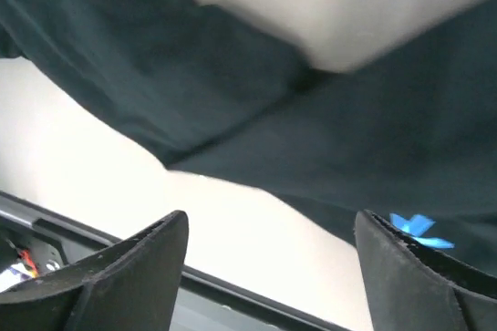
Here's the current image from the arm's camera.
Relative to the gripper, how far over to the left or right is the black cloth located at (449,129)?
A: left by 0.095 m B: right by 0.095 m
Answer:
B: right by 0.095 m
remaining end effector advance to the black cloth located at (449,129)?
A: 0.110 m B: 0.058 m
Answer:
B: 0.058 m
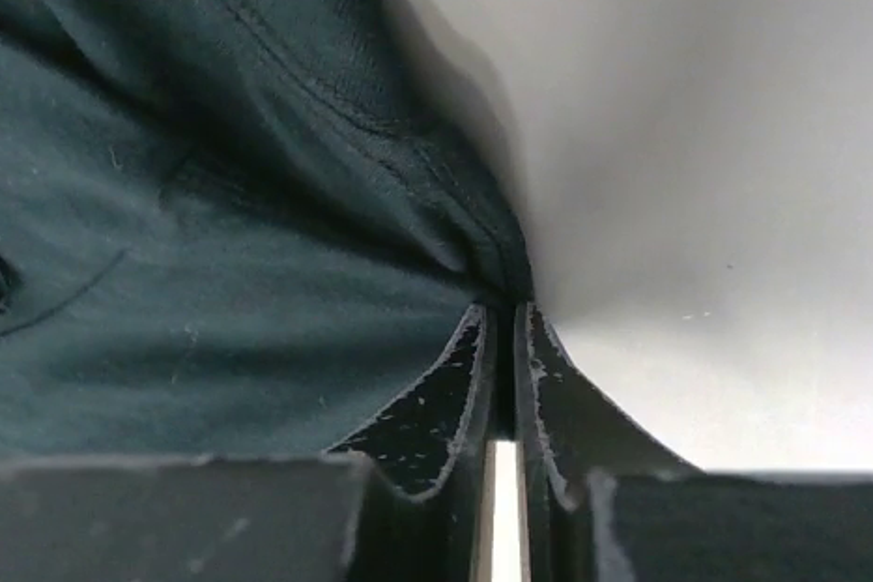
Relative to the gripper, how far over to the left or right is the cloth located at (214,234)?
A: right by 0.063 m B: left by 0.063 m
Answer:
B: left by 0.063 m
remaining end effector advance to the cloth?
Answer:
0.017 m
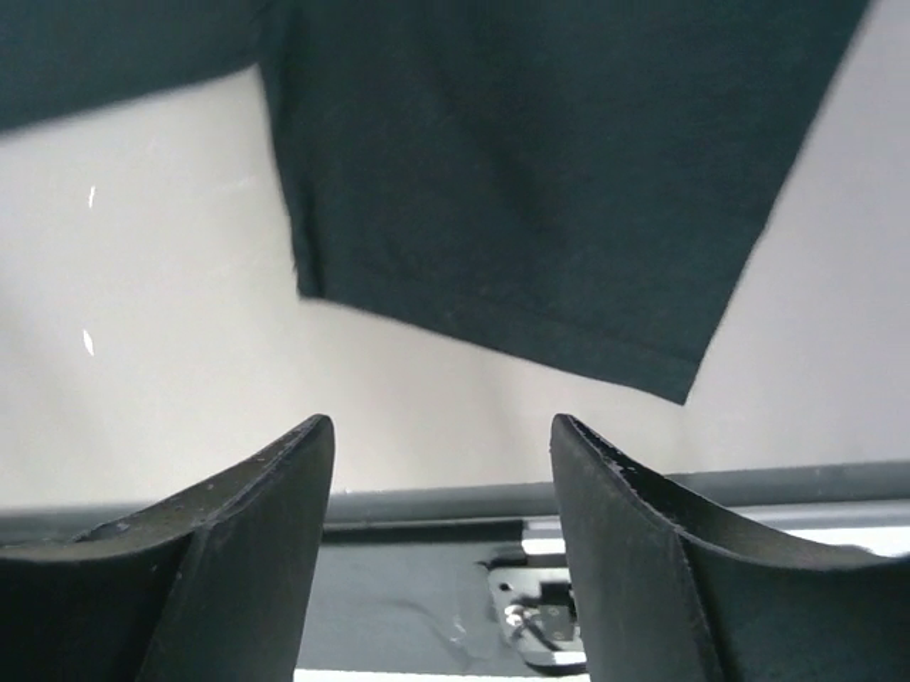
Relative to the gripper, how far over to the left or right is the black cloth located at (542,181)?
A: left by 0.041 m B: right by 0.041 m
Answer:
B: right by 0.041 m
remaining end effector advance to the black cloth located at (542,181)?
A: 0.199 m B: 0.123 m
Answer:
B: 0.123 m
